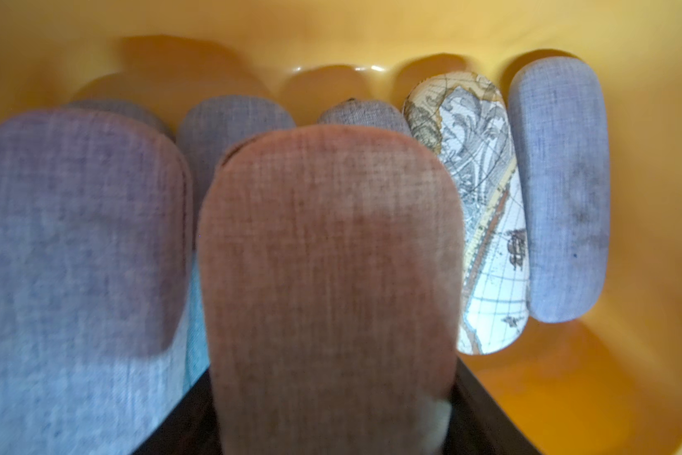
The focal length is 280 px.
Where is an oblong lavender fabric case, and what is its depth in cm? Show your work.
Location: (555, 109)
Edge pixels: (551, 57), (579, 317)
Span in pixels = sqrt((579 - 551)^2 + (317 - 57)^2) = 262 px
True span: about 15.2 cm
Distance from the camera = focal length * true span / span in pixels = 280 * 15.2 / 262 = 16.2 cm
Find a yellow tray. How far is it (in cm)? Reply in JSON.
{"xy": [313, 33], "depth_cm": 13.5}
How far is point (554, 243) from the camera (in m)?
0.162
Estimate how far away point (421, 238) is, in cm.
6.2
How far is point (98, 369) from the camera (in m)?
0.096
